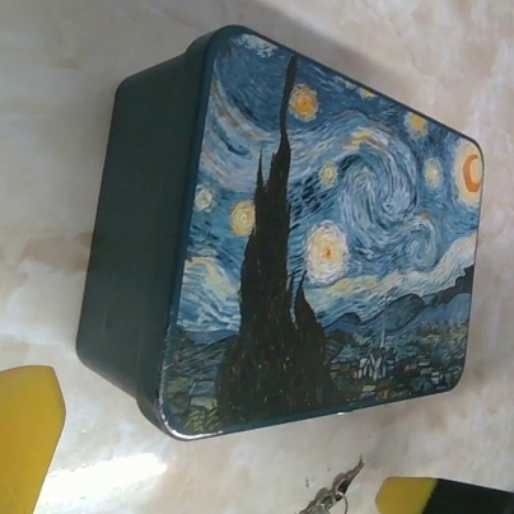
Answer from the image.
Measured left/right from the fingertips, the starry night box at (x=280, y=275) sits 10 mm to the left.
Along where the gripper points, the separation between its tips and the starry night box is 75 mm.
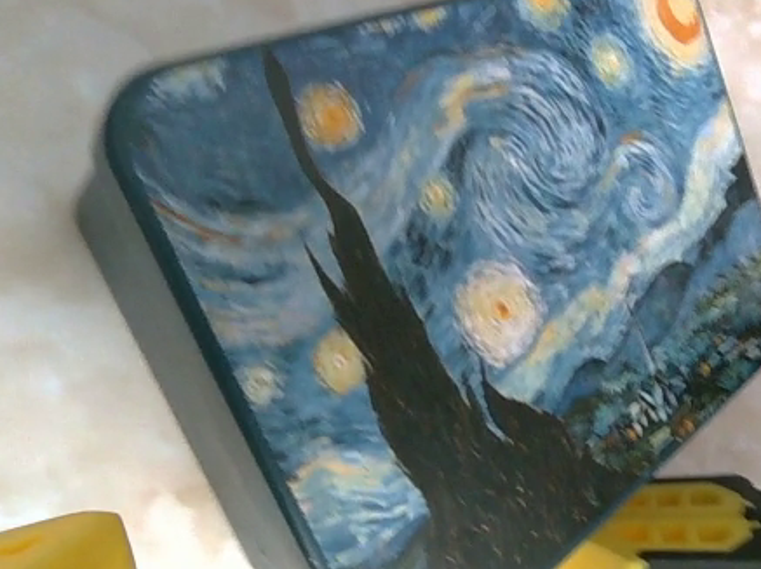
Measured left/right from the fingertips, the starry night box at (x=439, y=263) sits 8 mm to the left.
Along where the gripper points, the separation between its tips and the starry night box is 65 mm.
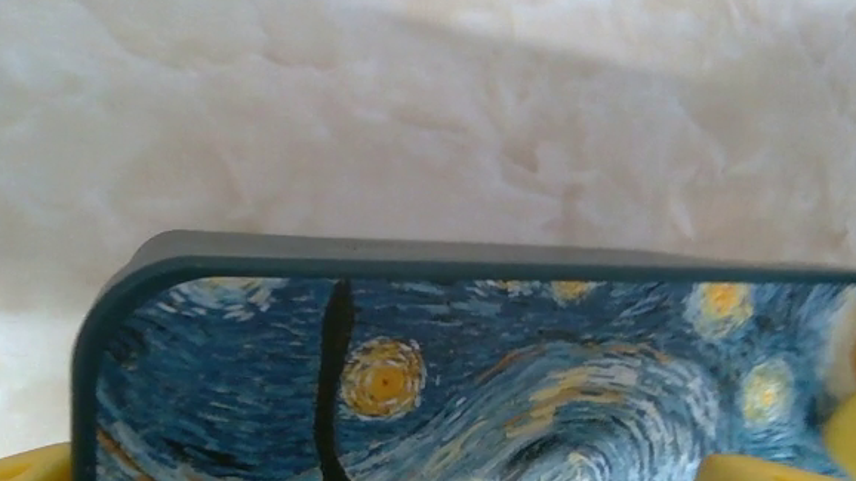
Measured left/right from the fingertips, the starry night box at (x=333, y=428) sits 10 mm to the left.
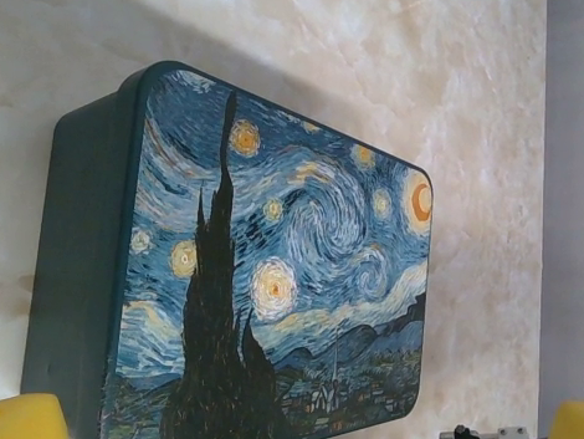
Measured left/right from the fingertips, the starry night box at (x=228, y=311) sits 27 mm to the left.
